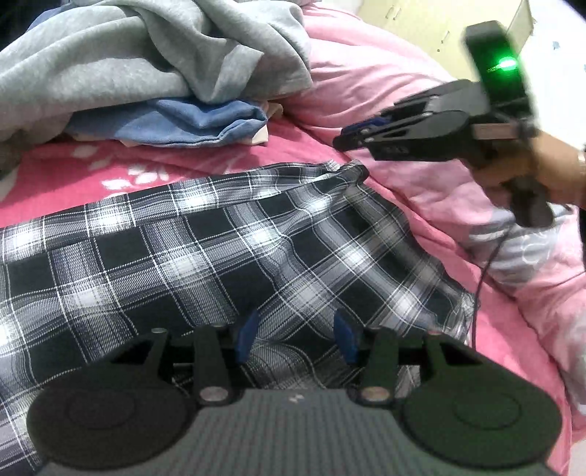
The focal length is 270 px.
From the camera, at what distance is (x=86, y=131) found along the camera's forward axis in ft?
0.570

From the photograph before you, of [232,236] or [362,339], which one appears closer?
[362,339]

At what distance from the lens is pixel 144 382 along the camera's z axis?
5.7cm

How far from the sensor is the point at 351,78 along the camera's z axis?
30.6 cm

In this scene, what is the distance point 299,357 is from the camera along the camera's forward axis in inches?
5.49

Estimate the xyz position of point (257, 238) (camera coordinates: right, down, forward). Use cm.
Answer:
(-2.5, -0.6, 18.8)

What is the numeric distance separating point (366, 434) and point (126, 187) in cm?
21.4

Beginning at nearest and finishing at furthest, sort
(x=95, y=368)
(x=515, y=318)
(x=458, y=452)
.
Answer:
1. (x=458, y=452)
2. (x=95, y=368)
3. (x=515, y=318)

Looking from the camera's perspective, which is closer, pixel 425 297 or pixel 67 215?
pixel 67 215

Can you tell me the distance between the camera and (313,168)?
27.6 centimetres

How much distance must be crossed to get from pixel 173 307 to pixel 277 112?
0.311 m

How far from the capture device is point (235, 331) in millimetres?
100

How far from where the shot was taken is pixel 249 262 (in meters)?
0.172

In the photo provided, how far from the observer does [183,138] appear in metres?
0.205

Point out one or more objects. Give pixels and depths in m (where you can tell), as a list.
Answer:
- cable [483,271]
- puffy light pink quilt [384,73]: 0.295 m
- black-and-white plaid garment [183,256]: 0.155 m
- yellow cupboard [421,22]

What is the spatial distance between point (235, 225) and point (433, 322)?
0.172 metres

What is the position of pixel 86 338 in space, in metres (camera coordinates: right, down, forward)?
(-0.099, 0.044, 0.097)

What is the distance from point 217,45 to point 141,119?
97 mm
